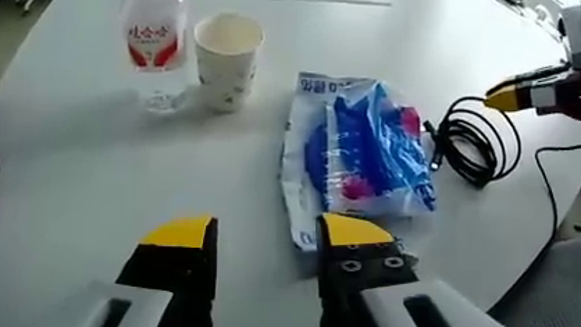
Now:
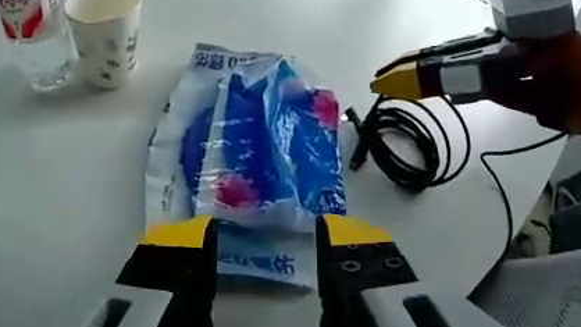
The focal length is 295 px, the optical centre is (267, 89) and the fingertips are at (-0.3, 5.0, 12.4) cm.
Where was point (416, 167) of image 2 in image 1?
[480, 165]
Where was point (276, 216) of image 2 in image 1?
[388, 204]
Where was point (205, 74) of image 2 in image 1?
[312, 97]
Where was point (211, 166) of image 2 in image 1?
[335, 170]
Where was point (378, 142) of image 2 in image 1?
[450, 147]
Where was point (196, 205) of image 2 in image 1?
[328, 201]
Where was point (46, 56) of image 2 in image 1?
[170, 82]
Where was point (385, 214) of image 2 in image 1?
[460, 203]
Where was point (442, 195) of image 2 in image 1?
[501, 187]
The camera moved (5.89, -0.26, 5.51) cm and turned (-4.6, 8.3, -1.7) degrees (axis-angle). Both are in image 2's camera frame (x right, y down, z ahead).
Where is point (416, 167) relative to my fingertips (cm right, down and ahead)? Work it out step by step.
In image 1: (480, 165)
Lens distortion: too large to triangulate
Depth by eye ≈ 24.2 cm
Right of the camera ≈ 13.8 cm
Down from the camera ≈ 7.2 cm
Offset = (right, down, depth) − fingertips = (13.8, 7.2, 24.2) − (-0.3, 5.0, 12.4) = (14.1, 2.2, 11.8) cm
Between the fingers? no
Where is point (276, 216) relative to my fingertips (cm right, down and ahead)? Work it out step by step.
In image 1: (388, 204)
Lens distortion: too large to triangulate
Depth by eye ≈ 16.5 cm
Right of the camera ≈ 0.6 cm
Down from the camera ≈ 7.6 cm
Offset = (right, down, depth) − fingertips = (0.6, 7.6, 16.5) − (-0.3, 5.0, 12.4) = (0.9, 2.6, 4.1) cm
Between the fingers? no
